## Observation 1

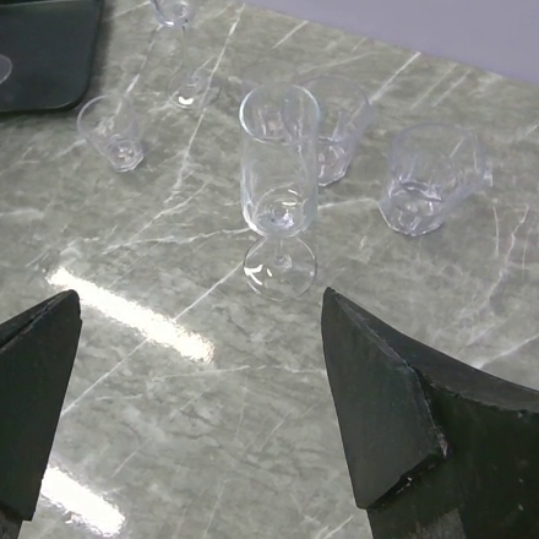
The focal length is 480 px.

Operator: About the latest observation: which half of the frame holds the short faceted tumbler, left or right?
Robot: right
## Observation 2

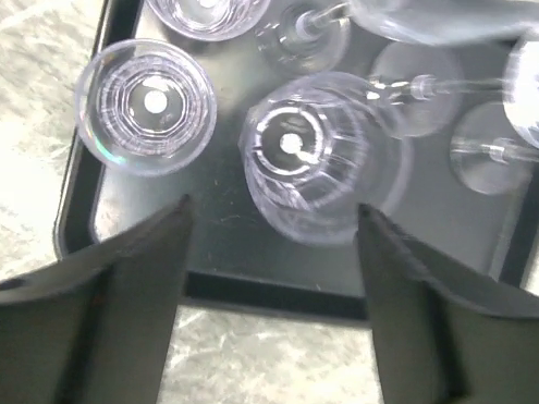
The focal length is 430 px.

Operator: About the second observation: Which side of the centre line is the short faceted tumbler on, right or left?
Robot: left
